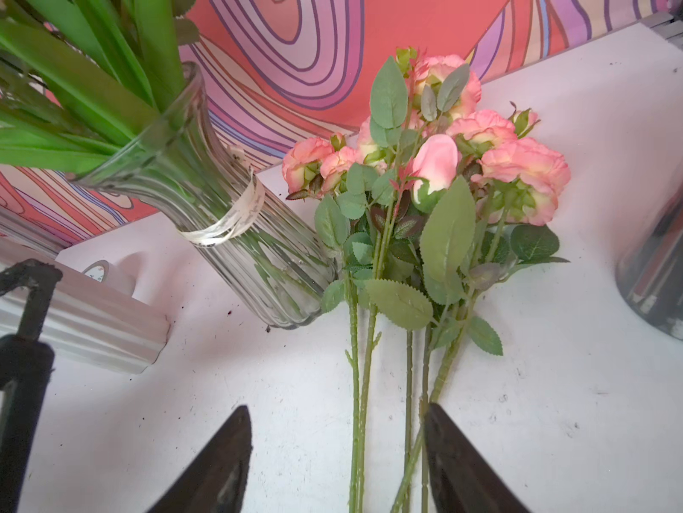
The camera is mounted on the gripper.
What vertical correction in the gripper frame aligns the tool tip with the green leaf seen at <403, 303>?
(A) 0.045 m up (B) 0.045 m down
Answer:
B
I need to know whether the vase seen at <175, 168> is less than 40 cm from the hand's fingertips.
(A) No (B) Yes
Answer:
B
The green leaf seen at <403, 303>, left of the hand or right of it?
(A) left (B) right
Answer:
B
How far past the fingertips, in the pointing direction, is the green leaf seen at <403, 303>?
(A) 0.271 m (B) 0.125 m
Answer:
B
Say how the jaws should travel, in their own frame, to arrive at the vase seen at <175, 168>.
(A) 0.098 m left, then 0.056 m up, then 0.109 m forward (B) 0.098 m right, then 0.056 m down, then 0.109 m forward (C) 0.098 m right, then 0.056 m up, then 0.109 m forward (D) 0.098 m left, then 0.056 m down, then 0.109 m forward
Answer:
A
